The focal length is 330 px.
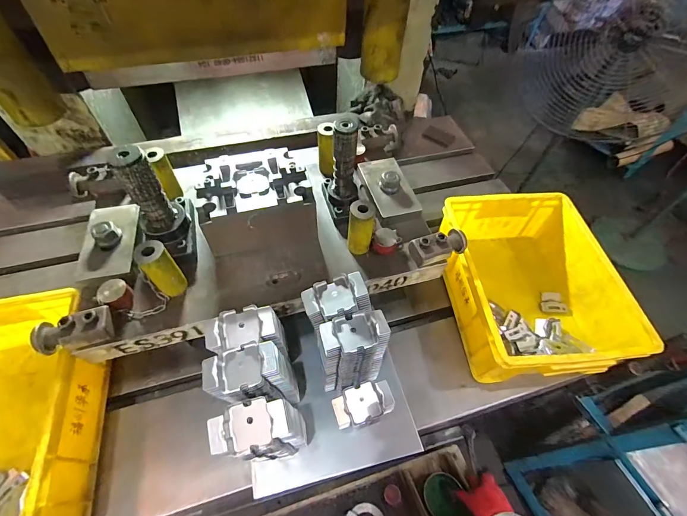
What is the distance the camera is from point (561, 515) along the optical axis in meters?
1.142

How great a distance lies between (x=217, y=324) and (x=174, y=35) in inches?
12.71

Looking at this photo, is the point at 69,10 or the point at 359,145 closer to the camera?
the point at 69,10

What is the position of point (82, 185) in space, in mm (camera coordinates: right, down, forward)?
(-493, -137, 630)

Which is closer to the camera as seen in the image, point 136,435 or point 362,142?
point 136,435

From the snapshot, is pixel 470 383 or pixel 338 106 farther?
pixel 338 106

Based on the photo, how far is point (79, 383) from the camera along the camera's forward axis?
20.15 inches

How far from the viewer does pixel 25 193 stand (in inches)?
31.27

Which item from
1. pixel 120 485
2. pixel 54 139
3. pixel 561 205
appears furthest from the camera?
pixel 54 139

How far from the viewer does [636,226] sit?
2.180 meters

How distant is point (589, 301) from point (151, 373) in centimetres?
81.4

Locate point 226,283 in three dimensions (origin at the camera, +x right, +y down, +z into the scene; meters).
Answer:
(-0.189, 0.041, 0.538)

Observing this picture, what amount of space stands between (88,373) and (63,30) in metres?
0.495

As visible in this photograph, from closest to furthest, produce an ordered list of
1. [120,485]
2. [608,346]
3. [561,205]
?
[120,485] → [608,346] → [561,205]

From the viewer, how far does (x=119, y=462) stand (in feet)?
1.678

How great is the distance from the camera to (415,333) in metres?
0.645

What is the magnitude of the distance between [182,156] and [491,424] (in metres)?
1.625

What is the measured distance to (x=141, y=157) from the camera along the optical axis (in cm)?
45.5

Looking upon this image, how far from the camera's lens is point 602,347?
0.591 metres

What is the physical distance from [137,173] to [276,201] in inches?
7.47

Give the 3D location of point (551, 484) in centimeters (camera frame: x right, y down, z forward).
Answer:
(77.6, 84.7, 124.7)

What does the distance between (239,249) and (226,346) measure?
20.1 cm

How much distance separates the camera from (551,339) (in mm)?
630
